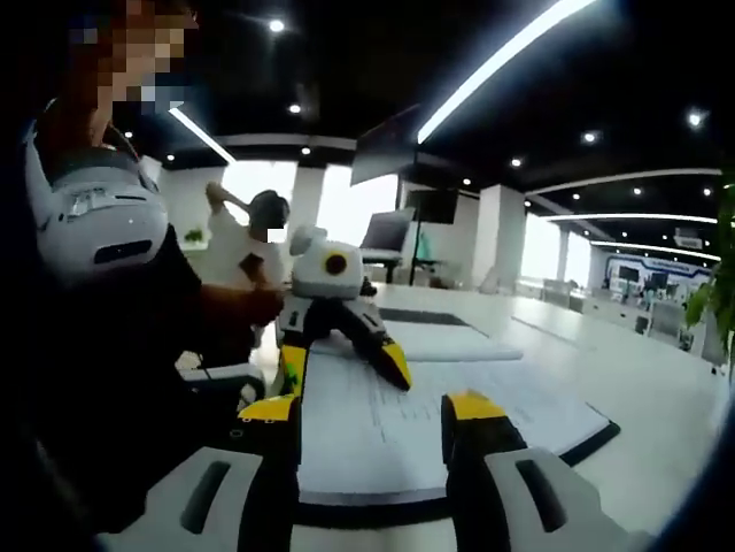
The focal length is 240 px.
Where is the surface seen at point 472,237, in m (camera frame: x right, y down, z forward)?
(2.233, -1.011, 4.966)

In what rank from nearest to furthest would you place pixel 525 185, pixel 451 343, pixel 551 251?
pixel 451 343
pixel 525 185
pixel 551 251

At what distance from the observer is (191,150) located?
11.604ft

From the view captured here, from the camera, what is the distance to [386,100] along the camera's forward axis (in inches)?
101.21

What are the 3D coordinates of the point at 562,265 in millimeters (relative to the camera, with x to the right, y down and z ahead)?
(4872, -469, 4790)

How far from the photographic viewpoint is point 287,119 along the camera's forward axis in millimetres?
3129

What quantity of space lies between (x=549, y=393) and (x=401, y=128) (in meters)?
1.25

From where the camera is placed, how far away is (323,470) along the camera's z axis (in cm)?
11.1

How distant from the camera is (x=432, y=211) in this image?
2224 millimetres

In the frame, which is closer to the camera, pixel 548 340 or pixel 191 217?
pixel 548 340

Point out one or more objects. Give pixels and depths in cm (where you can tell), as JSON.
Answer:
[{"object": "printed page", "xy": [368, 426], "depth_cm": 16.2}, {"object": "dark mat", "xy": [588, 443]}]

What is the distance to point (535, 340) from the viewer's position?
16.39 inches

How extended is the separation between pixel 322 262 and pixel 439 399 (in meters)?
0.19

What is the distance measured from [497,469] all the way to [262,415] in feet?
0.29

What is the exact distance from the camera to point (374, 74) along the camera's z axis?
2.05 m

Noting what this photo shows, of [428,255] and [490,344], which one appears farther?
[428,255]

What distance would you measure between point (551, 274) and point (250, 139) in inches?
284.54

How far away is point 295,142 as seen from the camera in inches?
147.93
